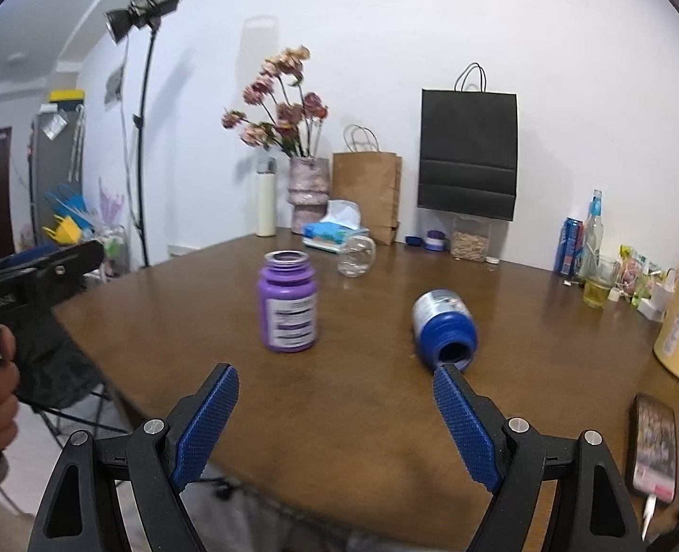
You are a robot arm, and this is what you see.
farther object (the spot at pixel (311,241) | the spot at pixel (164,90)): The spot at pixel (164,90).
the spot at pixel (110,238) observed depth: 54 inches.
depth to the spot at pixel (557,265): 26 inches.
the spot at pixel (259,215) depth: 33 inches.
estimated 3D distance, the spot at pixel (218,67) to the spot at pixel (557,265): 58 inches.
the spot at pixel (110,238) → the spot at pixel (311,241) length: 58 inches.
